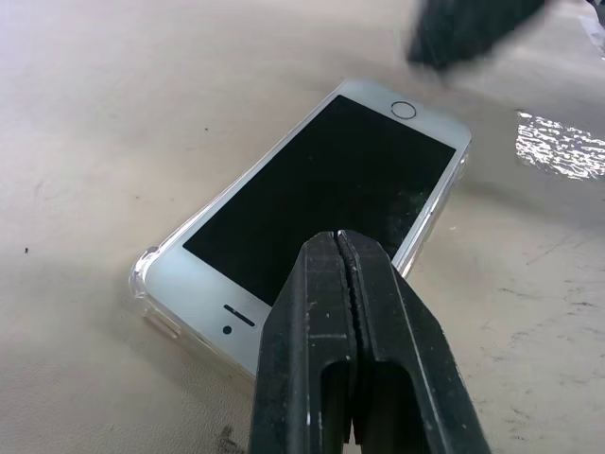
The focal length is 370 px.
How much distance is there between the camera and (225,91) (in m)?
0.158

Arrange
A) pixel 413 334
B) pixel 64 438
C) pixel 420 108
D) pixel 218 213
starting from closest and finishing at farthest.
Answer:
pixel 413 334, pixel 64 438, pixel 218 213, pixel 420 108

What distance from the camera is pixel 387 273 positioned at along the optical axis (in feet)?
0.235

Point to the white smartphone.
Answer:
(321, 180)

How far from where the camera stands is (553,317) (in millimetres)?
111

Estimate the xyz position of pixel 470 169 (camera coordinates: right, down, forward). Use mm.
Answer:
(67, -24, 149)

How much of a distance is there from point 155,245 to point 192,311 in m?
0.030

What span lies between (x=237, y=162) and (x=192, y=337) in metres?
0.067

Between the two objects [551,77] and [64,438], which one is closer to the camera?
[64,438]

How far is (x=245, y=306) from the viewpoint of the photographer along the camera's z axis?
0.312 ft

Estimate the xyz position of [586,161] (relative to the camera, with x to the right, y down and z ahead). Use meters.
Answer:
(0.125, -0.030, 0.162)

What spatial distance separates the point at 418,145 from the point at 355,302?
97 millimetres

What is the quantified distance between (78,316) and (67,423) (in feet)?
0.085

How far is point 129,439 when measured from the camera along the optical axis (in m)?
0.082

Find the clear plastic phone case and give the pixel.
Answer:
(140,279)

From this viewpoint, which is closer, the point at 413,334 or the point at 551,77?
the point at 413,334

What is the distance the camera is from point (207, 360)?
0.092 meters

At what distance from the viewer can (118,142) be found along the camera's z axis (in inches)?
5.26

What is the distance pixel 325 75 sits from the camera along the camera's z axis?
0.564 feet
